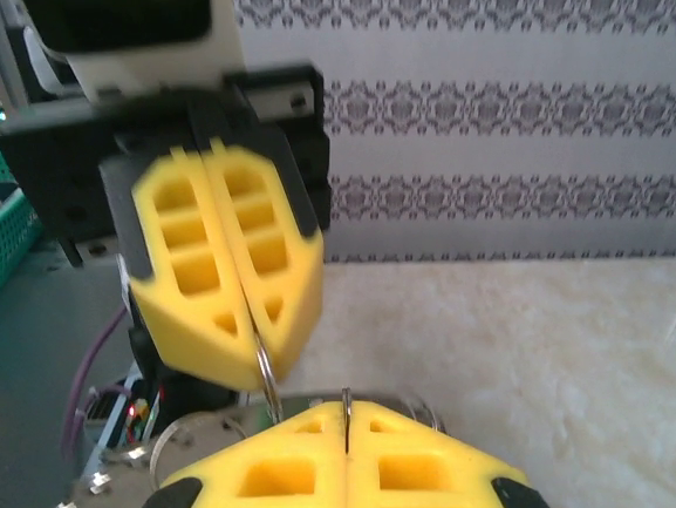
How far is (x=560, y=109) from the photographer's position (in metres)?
0.625

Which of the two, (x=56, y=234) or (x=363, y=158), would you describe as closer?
(x=56, y=234)

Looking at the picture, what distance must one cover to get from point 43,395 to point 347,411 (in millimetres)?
483

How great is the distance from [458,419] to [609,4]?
53.0 cm

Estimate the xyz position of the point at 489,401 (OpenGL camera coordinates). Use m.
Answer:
(0.150, -0.146, -0.452)

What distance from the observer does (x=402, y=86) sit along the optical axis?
23.67 inches

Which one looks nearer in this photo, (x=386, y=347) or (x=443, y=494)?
(x=443, y=494)

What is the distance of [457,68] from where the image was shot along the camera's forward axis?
23.28 inches

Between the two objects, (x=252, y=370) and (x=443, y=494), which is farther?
(x=252, y=370)

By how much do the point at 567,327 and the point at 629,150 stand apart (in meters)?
0.307

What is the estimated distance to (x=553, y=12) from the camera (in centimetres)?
55.9

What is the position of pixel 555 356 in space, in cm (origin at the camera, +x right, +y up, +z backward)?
(24.3, -11.3, -50.5)

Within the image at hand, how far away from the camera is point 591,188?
0.691 meters

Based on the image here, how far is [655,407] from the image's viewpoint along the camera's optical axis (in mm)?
444

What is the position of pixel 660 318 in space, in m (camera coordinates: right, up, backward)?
(0.400, -0.080, -0.559)

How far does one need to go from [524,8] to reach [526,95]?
0.352ft

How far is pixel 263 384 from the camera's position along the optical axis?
0.111m

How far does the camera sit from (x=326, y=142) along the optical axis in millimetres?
176

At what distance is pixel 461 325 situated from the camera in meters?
0.547

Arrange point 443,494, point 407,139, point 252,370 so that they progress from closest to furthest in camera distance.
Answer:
point 443,494 → point 252,370 → point 407,139

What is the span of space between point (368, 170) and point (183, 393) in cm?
39.9

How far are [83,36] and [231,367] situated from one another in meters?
0.092

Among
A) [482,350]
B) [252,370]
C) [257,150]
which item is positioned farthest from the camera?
[482,350]
